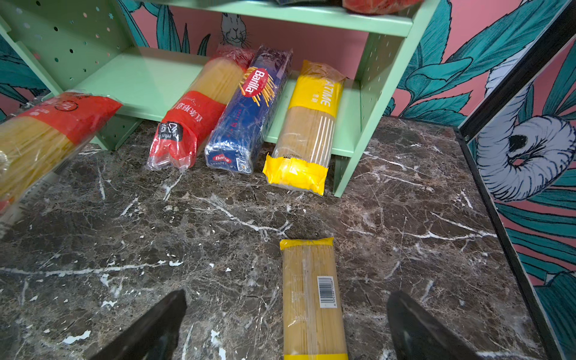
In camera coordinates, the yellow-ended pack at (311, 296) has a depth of 28.1cm.
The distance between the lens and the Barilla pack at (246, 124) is 25.5cm.
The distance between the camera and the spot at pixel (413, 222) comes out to 38.3cm.
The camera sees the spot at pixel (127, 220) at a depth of 35.9cm.
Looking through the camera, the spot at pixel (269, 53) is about 37.2cm away.
